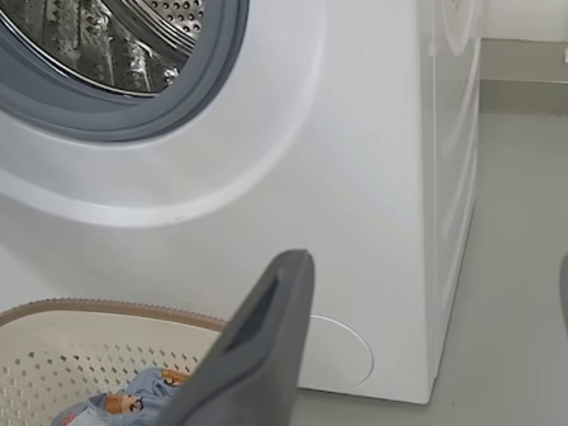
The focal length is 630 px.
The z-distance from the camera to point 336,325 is 572mm.
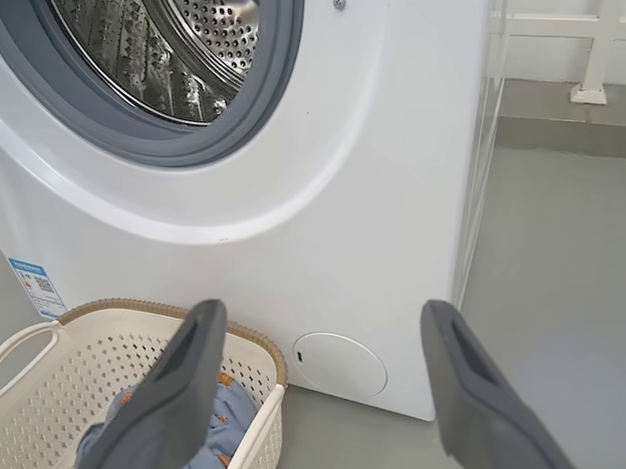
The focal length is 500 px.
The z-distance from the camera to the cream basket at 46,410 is 513mm.
